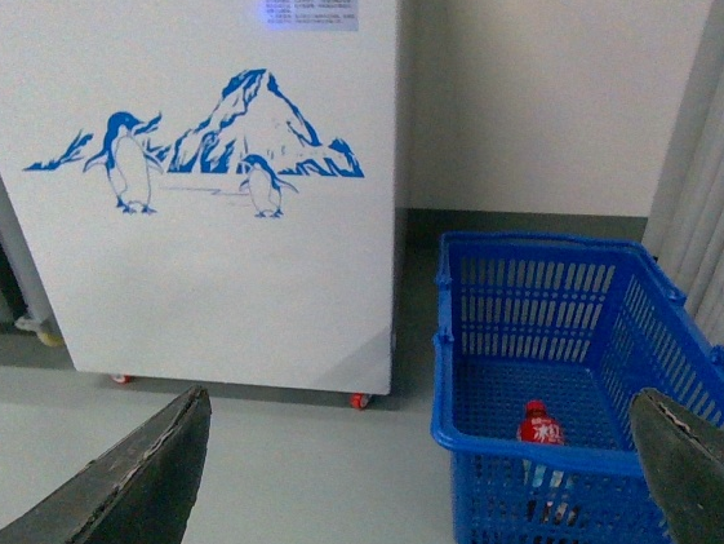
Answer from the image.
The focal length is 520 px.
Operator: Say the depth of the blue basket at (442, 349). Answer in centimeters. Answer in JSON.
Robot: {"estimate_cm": 64.3}
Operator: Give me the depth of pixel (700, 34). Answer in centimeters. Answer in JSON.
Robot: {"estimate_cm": 88.1}
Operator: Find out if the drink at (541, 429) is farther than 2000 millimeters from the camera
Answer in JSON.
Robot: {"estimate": false}
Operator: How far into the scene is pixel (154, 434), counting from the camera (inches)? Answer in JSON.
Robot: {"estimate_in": 3.3}
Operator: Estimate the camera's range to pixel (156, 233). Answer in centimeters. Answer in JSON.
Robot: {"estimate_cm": 69.8}
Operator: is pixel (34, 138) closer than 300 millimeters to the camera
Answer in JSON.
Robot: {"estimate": false}
